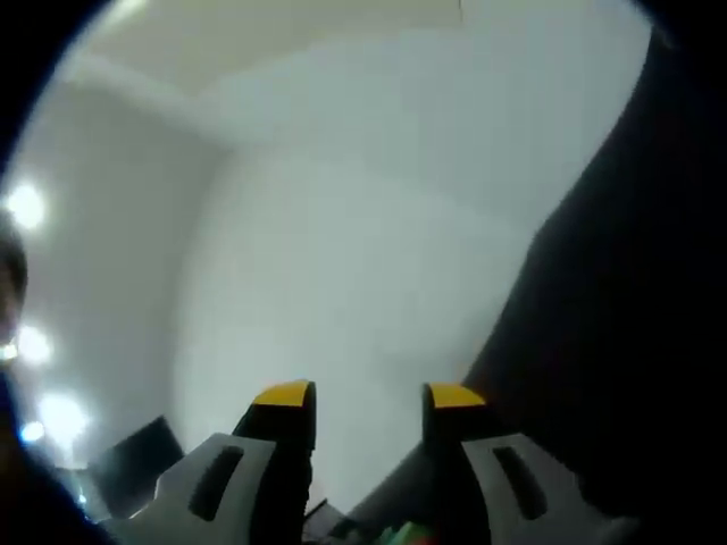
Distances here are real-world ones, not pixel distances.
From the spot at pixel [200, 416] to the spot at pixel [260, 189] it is 1446 mm.
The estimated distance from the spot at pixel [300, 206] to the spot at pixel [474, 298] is 646 mm.
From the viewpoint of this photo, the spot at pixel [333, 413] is 718 mm away.
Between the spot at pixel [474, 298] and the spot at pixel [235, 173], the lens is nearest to the spot at pixel [474, 298].
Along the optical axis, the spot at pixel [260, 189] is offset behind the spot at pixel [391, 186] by 244 mm.
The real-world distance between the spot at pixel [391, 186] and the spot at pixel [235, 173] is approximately 845 mm.
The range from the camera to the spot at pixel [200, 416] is 1088 mm.
